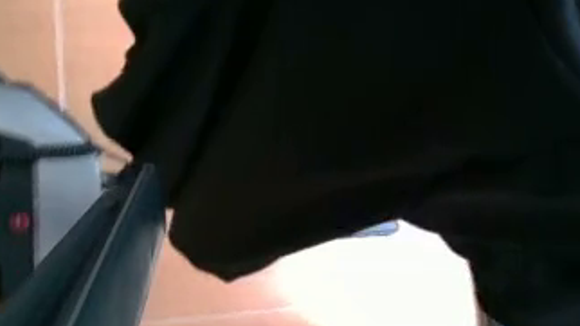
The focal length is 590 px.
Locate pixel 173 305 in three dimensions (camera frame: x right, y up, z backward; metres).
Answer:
(-0.246, -0.306, -1.236)

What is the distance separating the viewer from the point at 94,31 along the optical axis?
130.2 centimetres

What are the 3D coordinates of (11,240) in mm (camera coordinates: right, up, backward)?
(-448, -128, -960)

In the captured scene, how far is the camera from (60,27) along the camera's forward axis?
128.2cm

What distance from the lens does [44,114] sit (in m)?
0.998

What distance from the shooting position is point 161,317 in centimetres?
122.4

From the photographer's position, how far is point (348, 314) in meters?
1.340

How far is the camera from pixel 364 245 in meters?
1.370

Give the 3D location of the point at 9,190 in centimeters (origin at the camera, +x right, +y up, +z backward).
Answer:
(-45.4, -4.6, -97.6)

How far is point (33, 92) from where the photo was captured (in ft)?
3.317

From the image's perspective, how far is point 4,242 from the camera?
0.957 meters

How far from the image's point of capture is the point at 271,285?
4.257 ft
